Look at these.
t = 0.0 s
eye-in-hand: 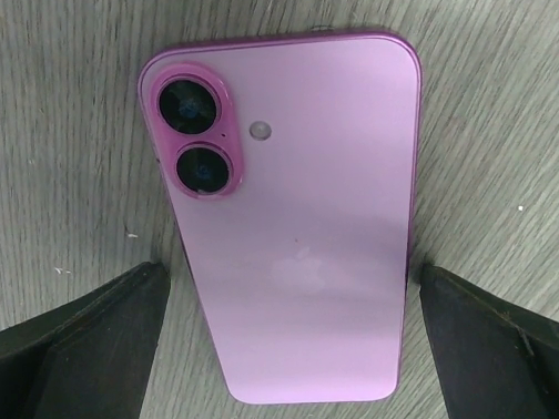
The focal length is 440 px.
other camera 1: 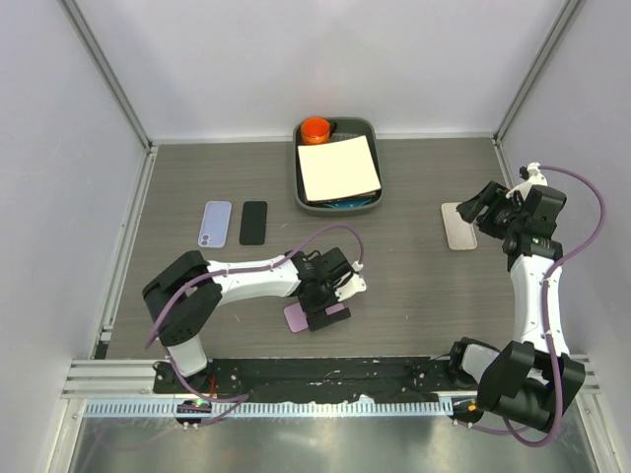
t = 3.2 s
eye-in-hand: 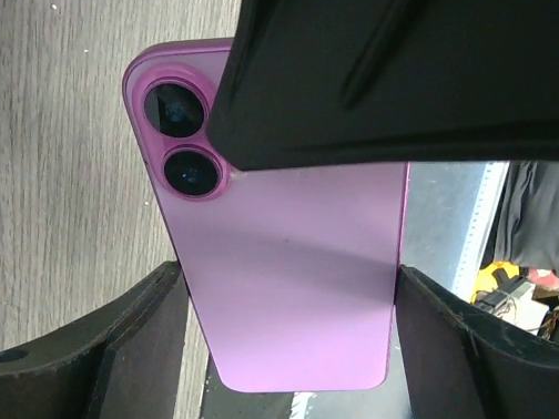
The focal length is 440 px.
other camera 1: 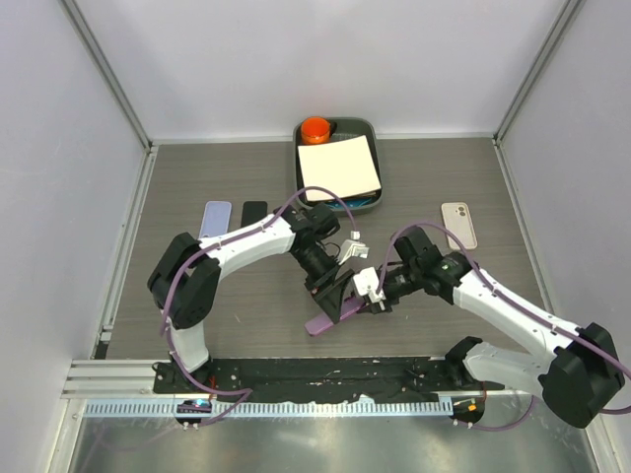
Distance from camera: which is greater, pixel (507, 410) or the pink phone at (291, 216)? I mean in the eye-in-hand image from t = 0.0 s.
pink phone at (291, 216)
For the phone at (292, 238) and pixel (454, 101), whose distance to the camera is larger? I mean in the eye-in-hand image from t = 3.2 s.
phone at (292, 238)
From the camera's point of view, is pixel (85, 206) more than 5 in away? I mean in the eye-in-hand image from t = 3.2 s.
Yes.
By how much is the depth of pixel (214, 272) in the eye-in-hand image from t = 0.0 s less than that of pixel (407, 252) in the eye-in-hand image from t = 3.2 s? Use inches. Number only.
13.1
